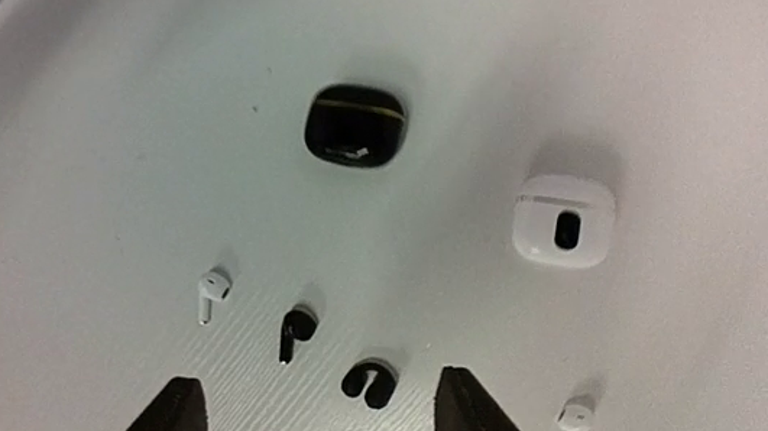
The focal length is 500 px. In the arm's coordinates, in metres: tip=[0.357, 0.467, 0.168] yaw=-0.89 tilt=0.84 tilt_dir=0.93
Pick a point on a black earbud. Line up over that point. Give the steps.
Black earbud: pixel (378, 397)
Spot straight below the gripper: (400, 349)
Gap right in the image ≈ -0.012 m
Gap up in the image ≈ -0.024 m
Image right, in the arm's axes = (cos(yaw), sin(yaw)) = (cos(-0.89), sin(-0.89)) = (0.629, -0.777)
Image up, in the arm's axes = (-sin(yaw), cos(yaw)) = (0.777, 0.629)
Move = gap right × image right + gap up × image up = -0.012 × (0.629, -0.777) + (-0.024) × (0.777, 0.629) = (-0.026, -0.006) m
Goal = tip + move = (0.357, 0.467) + (-0.026, -0.006) = (0.331, 0.461) m
Distance to move = √((-0.026)² + (-0.006)²) = 0.027 m
Lined up before the move (within 0.02 m)? 0.027 ≥ 0.02, so no
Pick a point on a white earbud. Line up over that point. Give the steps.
White earbud: pixel (214, 284)
Spot straight below the gripper: (400, 349)
Gap right in the image ≈ -0.103 m
Gap up in the image ≈ 0.038 m
Image right, in the arm's axes = (cos(yaw), sin(yaw)) = (cos(-0.89), sin(-0.89)) = (0.629, -0.777)
Image up, in the arm's axes = (-sin(yaw), cos(yaw)) = (0.777, 0.629)
Move = gap right × image right + gap up × image up = -0.103 × (0.629, -0.777) + 0.038 × (0.777, 0.629) = (-0.035, 0.104) m
Goal = tip + move = (0.357, 0.467) + (-0.035, 0.104) = (0.322, 0.571) m
Distance to move = √((-0.035)² + 0.104²) = 0.110 m
Lined up before the move (within 0.02 m)? 0.110 ≥ 0.02, so no
